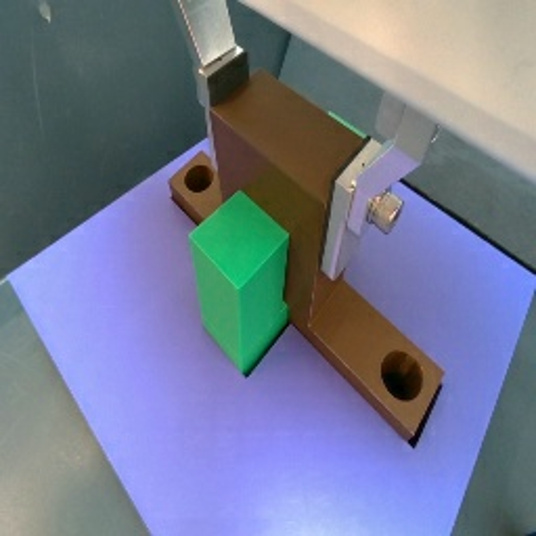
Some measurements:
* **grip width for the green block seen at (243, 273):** 1.5 in
